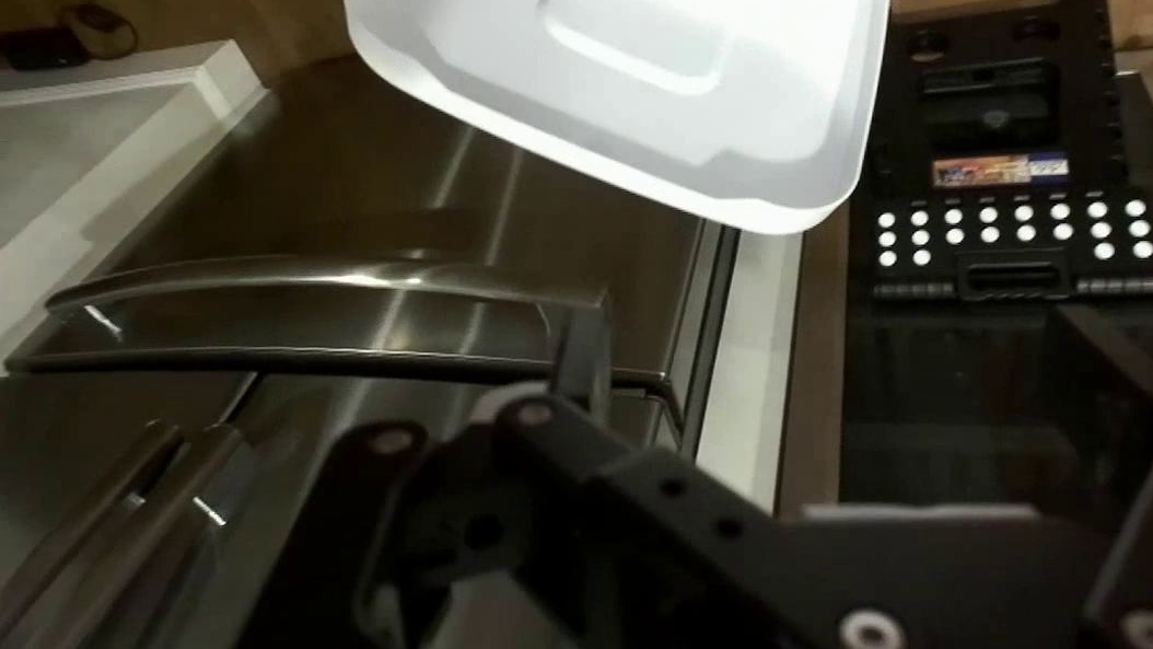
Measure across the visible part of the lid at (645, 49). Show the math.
Actual size ≈ 28.3 cm
Edge pixels: (357, 49), (882, 49)
Size in pixels = 882 − 357 = 525 px
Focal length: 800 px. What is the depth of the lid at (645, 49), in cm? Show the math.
Distance from the camera = focal length × actual size / size in pixels = 800 × 28.3 / 525 = 43.1 cm
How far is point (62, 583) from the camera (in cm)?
62.4
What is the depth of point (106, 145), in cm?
121.2
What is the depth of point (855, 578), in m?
0.077
